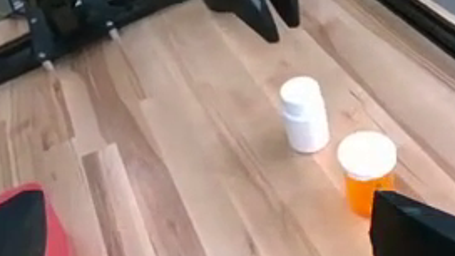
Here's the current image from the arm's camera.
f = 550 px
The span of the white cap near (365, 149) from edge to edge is four centimetres.
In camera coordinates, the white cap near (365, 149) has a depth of forty-four centimetres.
